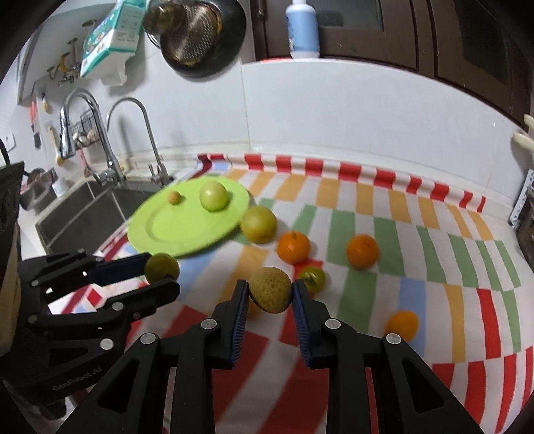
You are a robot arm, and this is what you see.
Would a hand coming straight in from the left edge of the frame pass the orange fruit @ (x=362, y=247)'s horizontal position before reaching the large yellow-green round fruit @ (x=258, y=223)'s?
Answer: No
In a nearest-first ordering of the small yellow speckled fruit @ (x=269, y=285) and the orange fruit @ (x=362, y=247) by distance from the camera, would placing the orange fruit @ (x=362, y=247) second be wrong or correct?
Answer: Correct
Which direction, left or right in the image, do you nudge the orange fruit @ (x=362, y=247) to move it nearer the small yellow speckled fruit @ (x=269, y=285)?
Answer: Left
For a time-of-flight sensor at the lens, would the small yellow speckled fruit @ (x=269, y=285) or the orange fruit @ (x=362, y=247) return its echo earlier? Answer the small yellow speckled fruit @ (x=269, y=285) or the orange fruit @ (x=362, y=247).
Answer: The small yellow speckled fruit
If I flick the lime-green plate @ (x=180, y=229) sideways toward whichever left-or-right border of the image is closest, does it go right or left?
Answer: Left
